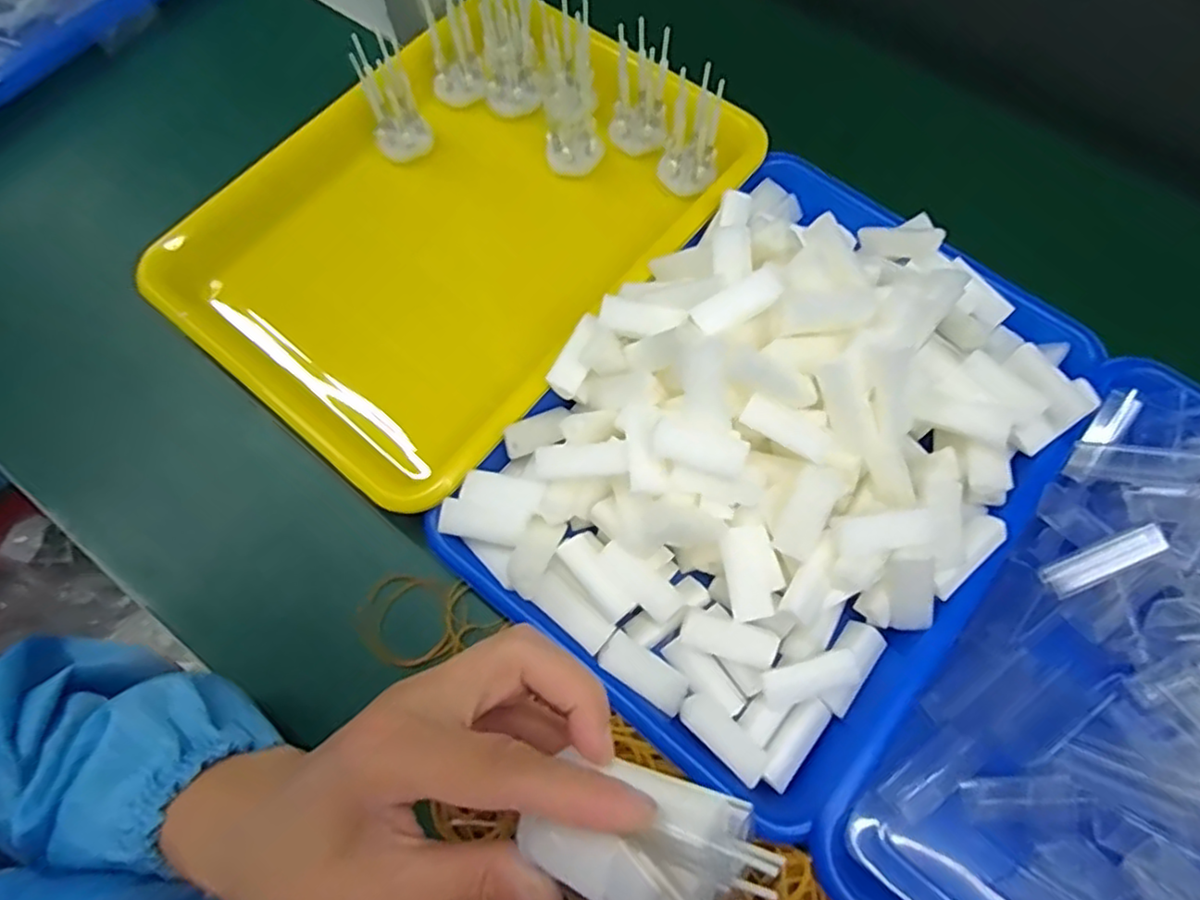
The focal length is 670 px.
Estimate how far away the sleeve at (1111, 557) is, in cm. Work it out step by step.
Opposite edges: (1048, 587), (1164, 533)
Actual size ≈ 6.4 cm
Size in pixels = sqrt((1164 - 1048)^2 + (587 - 533)^2) = 128 px
Depth = focal length * actual size / size in pixels = 670 * 6.4 / 128 = 33.5 cm
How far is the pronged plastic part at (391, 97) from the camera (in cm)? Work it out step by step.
Opposite edges: (353, 33), (409, 162)
Actual size ≈ 9.0 cm
Size in pixels = sqrt((409 - 353)^2 + (162 - 33)^2) = 141 px
Depth = focal length * actual size / size in pixels = 670 * 9.0 / 141 = 42.8 cm
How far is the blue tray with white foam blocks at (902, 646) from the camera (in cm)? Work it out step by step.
Opposite edges: (986, 266), (626, 722)
Actual size ≈ 29.9 cm
Size in pixels = sqrt((986 - 626)^2 + (722 - 266)^2) = 581 px
Depth = focal length * actual size / size in pixels = 670 * 29.9 / 581 = 34.5 cm
